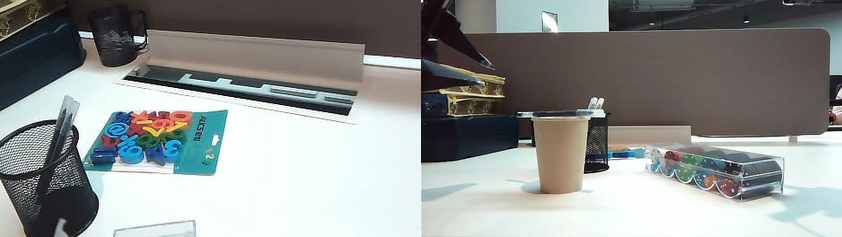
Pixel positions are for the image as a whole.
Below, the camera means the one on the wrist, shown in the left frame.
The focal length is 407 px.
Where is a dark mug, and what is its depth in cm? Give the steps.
Pixel: (115, 33)
Edge pixels: (112, 4), (129, 62)
Apparent size = sqrt((129 - 112)**2 + (62 - 4)**2) = 60 px
True size ~ 11.5 cm
Distance = focal length * true size / apparent size = 407 * 11.5 / 60 = 78.0 cm
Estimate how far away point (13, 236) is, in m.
0.443
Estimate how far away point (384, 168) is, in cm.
43.2
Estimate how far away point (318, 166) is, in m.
0.451
